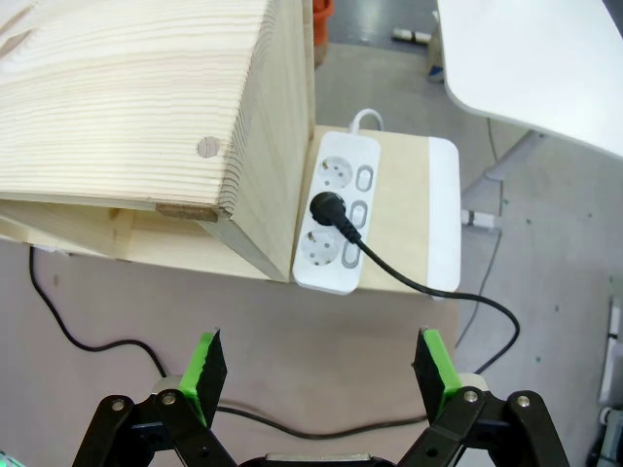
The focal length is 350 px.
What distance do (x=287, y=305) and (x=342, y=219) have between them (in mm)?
148

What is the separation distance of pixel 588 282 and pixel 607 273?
6.41 inches

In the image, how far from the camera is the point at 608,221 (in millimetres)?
1355

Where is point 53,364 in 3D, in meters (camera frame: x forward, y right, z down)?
(0.420, -0.404, 0.192)

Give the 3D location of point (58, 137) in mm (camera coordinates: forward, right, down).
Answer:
(117, -107, -44)

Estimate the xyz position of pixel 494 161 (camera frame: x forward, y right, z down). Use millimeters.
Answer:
(1437, 837, -367)

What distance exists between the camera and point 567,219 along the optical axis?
1.361 meters

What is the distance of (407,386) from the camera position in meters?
0.412

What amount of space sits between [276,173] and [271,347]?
281 mm

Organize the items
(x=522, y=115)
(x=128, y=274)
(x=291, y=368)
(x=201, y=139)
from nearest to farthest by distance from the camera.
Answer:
(x=201, y=139)
(x=291, y=368)
(x=128, y=274)
(x=522, y=115)

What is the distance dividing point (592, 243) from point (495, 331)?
71.8cm

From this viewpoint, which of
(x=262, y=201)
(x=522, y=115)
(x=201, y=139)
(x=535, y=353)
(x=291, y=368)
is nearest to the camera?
(x=201, y=139)

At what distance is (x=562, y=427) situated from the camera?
1.155 m

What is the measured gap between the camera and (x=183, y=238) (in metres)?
0.384

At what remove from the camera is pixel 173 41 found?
4.88 inches

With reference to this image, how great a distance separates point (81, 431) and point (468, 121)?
175.6cm

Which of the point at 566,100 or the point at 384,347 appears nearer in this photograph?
the point at 384,347

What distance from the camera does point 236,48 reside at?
12.2cm

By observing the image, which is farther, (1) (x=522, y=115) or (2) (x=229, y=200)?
(1) (x=522, y=115)

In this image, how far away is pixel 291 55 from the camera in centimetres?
18.9

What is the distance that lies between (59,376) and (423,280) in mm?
544

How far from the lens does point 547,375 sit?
121.5 cm

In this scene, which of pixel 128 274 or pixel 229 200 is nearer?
pixel 229 200
